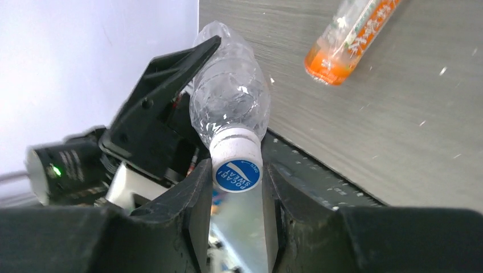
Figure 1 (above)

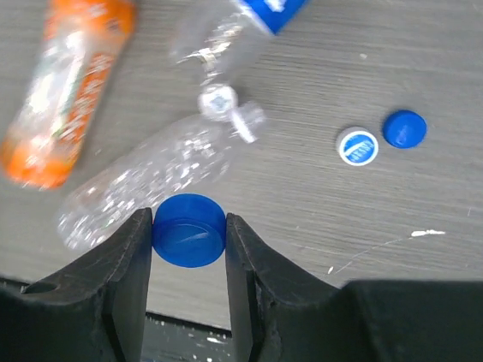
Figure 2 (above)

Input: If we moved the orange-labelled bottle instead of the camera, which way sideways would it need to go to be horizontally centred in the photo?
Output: right
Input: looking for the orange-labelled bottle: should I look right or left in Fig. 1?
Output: right
